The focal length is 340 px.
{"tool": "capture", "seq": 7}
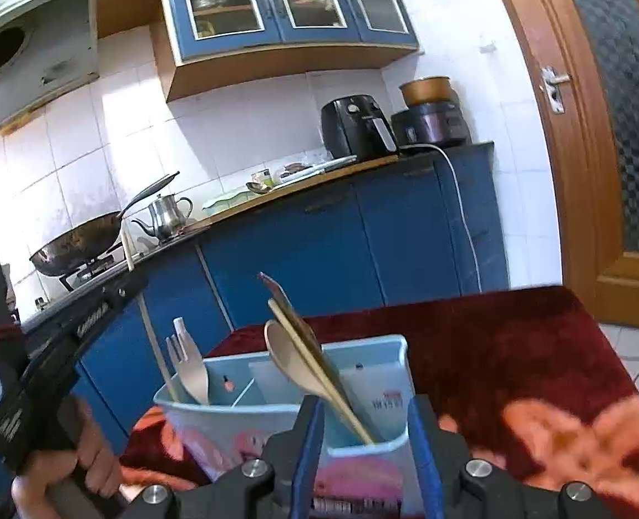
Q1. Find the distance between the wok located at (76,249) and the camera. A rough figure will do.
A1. The camera is 73 cm from the wok located at (76,249).

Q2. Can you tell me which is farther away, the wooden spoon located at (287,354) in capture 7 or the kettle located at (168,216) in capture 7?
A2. My answer is the kettle.

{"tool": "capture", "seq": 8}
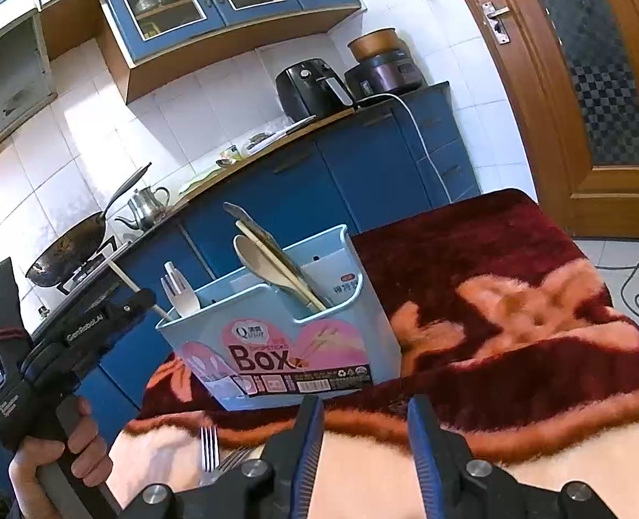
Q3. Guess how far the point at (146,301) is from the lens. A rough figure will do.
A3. 27 cm or so.

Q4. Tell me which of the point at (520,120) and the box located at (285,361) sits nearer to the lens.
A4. Pretty sure it's the box located at (285,361).

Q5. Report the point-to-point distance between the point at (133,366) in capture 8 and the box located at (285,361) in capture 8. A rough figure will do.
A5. It's about 68 cm.

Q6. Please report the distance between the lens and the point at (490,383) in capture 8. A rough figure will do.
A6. About 19 cm from the camera.

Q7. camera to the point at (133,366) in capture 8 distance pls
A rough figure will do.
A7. It's about 73 cm away.

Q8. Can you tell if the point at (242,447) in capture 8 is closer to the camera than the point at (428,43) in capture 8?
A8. yes

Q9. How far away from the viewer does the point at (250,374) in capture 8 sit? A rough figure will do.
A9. Approximately 27 cm.

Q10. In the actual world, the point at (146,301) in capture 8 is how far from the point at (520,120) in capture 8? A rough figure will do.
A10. approx 137 cm

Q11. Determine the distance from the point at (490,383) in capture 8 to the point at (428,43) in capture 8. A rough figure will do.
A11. Straight line: 155 cm.

